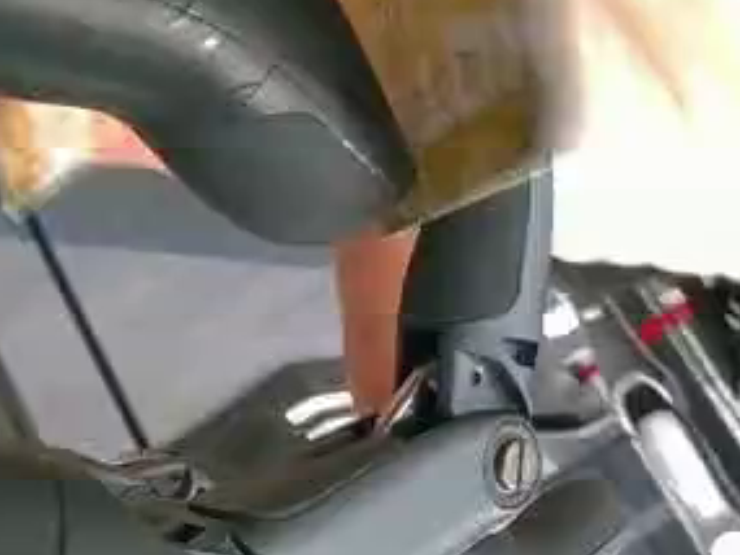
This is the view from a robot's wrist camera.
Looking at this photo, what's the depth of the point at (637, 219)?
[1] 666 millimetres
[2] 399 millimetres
[1]
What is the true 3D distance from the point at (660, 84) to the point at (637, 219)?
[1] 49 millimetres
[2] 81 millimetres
[2]
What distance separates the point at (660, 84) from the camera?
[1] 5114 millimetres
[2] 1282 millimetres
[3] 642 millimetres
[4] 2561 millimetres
[3]
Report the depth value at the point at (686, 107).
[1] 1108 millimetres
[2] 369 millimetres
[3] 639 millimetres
[3]
